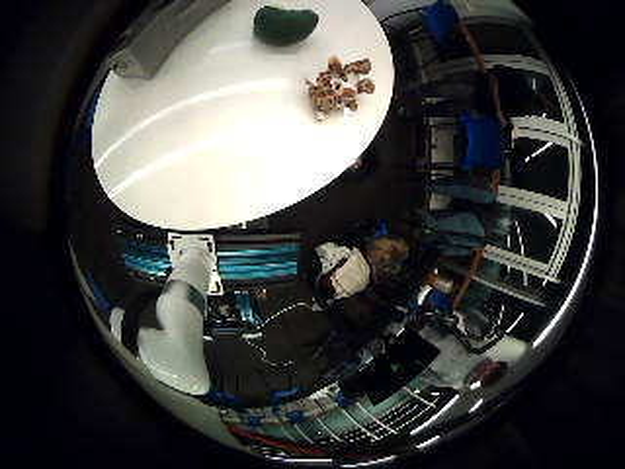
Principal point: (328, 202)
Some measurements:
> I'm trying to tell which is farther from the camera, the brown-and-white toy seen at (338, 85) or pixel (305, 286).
pixel (305, 286)
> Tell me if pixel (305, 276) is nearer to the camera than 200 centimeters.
yes
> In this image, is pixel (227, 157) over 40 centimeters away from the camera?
no
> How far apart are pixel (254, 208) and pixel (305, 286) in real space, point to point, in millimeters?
roughly 1189 millimeters
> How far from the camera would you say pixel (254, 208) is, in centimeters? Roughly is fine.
roughly 28 centimeters
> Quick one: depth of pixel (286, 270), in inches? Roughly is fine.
roughly 16 inches
